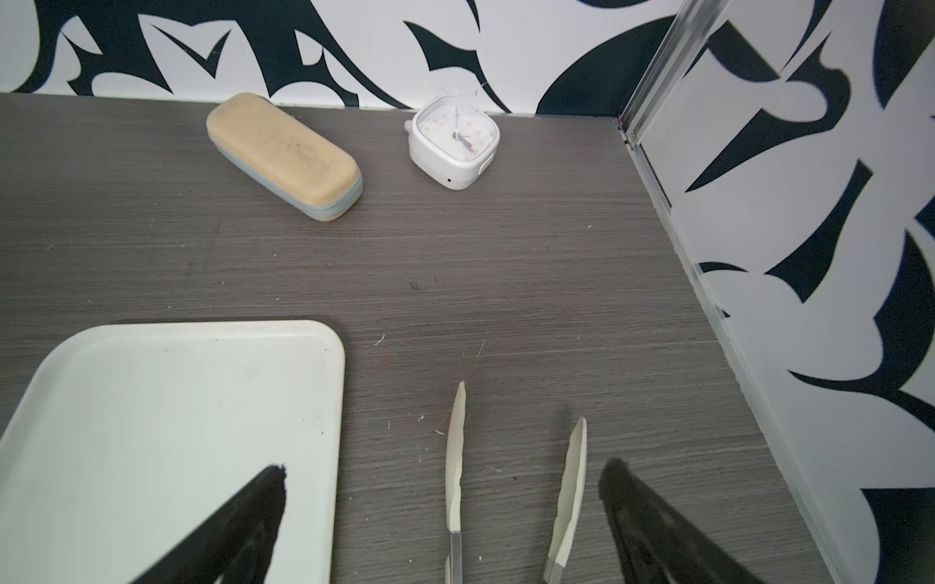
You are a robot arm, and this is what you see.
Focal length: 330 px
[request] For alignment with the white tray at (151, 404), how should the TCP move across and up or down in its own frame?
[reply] Left 219 mm; down 92 mm
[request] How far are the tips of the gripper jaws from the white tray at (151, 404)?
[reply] Approx. 269 mm
